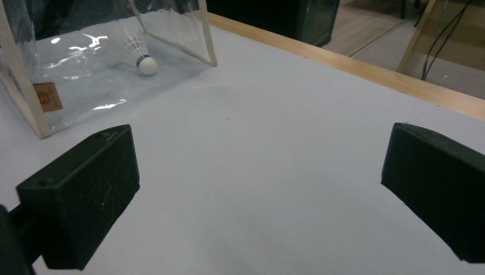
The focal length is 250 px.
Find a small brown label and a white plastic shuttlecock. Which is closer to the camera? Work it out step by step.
Small brown label: at (46, 89), depth ≈ 25.3 cm
White plastic shuttlecock: at (127, 42), depth ≈ 35.6 cm
Depths: 25.3 < 35.6
Answer: small brown label
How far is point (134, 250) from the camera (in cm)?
18.5
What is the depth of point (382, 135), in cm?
27.7
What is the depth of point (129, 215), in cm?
20.5
